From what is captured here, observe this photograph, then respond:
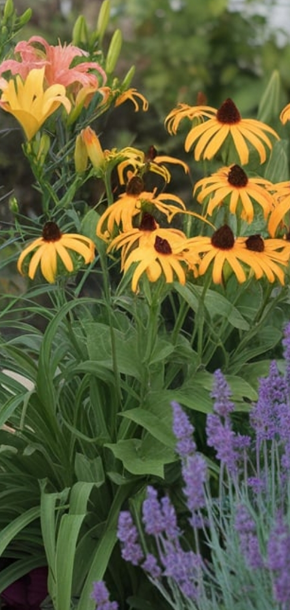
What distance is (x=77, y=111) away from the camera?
298cm

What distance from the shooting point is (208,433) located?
2.74m

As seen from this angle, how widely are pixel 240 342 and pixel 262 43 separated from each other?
12.7ft

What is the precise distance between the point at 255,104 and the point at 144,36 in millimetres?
739

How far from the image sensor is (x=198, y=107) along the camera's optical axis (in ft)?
10.8

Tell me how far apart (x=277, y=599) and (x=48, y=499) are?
2.19ft

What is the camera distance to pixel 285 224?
314cm

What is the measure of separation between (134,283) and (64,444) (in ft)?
1.68

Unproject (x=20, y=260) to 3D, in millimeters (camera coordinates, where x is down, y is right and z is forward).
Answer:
(-82, -227, 2890)

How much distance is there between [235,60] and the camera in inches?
271

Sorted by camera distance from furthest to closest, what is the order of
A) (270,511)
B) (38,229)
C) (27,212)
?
(27,212) → (38,229) → (270,511)

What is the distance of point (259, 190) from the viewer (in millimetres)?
2957

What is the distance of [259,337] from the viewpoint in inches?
130

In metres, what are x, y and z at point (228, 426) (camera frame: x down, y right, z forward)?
(0.20, 0.14, 2.67)

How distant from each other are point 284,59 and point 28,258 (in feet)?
9.16

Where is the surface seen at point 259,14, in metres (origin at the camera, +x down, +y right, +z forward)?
(-1.28, 0.50, 6.95)

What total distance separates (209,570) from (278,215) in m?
0.76

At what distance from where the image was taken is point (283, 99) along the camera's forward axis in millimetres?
6379

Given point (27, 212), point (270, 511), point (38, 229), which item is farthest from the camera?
point (27, 212)

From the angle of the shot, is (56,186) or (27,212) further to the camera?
(27,212)

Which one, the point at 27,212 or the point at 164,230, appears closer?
the point at 164,230

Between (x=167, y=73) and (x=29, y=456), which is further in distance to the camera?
(x=167, y=73)

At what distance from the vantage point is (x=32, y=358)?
3683 millimetres
